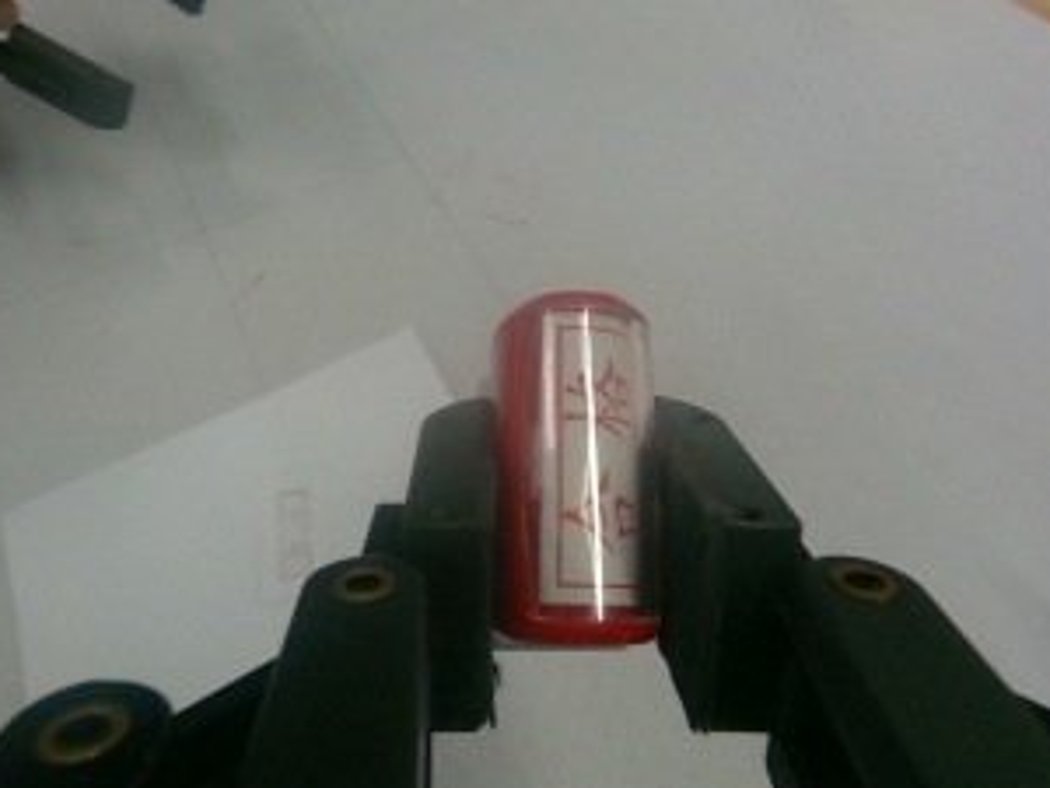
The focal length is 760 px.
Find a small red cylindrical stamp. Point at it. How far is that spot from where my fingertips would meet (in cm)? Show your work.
Where the fingertips would meet: pixel (559, 463), depth ≈ 11.2 cm
Small red cylindrical stamp: pixel (575, 397), depth ≈ 9.5 cm
Ahead = object depth − fingertip depth = 9.5 − 11.2 = -1.7 cm
Right of the fingertips ≈ 0.1 cm
Down from the fingertips ≈ -0.9 cm
Distance = √(ahead² + right² + down²) = √((-1.7)² + 0.1² + (-0.9)²) = 1.9 cm
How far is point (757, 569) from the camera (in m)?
0.074
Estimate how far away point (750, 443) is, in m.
0.243
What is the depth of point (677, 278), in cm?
28.2
